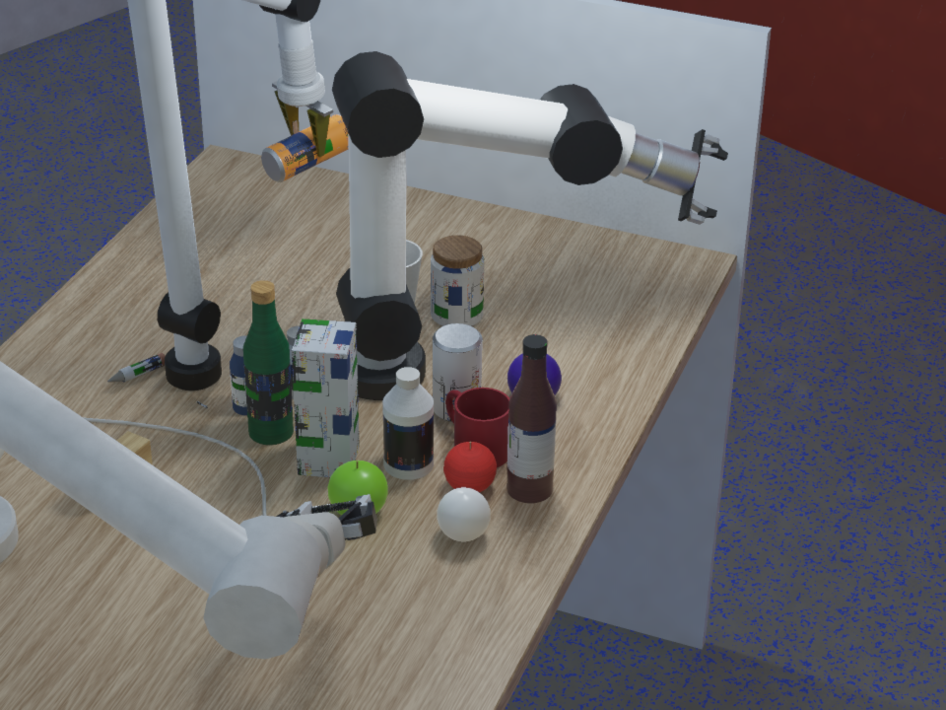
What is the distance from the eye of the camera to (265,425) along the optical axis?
2601mm

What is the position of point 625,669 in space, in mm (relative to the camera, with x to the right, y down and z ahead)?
(266, 547, 3445)

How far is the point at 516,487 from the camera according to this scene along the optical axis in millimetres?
2520

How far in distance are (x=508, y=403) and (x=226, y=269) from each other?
0.676 meters

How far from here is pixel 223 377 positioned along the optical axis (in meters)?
2.745

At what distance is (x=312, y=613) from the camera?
235.3cm

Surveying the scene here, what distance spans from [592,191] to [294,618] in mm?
1208

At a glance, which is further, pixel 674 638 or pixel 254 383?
pixel 674 638

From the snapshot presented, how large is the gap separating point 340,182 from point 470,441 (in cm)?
76.8

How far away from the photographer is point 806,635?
352.0cm

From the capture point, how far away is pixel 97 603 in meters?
2.362

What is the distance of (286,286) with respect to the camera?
9.630 feet

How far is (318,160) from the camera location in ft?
9.232

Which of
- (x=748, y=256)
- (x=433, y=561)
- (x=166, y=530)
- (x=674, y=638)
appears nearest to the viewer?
(x=166, y=530)

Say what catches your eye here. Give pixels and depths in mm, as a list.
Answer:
- can (454, 363): 2604 mm

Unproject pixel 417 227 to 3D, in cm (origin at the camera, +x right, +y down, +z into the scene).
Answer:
(-8.7, -19.9, 307.7)

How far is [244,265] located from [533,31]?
1.830ft

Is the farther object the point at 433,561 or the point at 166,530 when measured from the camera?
the point at 433,561
